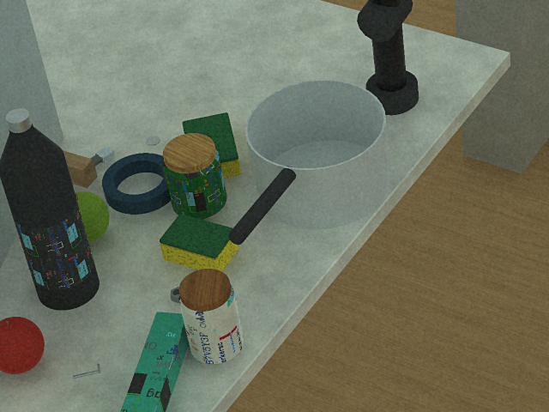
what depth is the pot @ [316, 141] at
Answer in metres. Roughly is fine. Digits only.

2.4

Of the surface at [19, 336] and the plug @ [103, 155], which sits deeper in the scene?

plug @ [103, 155]

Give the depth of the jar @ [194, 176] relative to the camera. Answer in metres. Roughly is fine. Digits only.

2.2

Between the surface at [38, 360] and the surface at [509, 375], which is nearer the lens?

surface at [38, 360]

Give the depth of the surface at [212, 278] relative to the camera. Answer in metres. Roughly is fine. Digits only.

2.0

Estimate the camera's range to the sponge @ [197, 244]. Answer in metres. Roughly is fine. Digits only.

2.2

